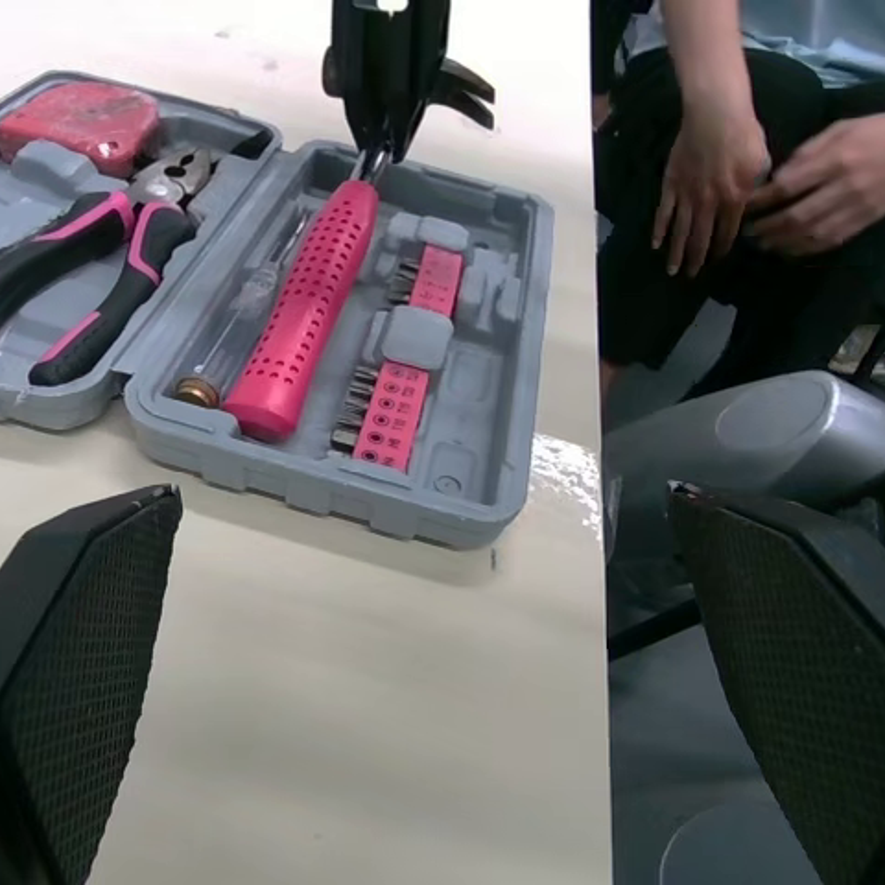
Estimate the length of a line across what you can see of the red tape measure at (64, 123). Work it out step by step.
Real size ~ 6.5 cm
Endpoints: (5, 116), (159, 135)
Size in pixels = sqrt((159 - 5)**2 + (135 - 116)**2) = 155 px
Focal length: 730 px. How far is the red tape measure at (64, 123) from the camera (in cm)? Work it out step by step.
Distance from the camera = focal length * real size / size in pixels = 730 * 6.5 / 155 = 30.6 cm
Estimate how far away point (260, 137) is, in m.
0.335
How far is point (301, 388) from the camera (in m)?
0.226
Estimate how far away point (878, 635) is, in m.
0.062
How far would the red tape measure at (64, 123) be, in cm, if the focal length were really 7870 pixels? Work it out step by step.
Distance from the camera = focal length * real size / size in pixels = 7870 * 6.5 / 155 = 330.0 cm
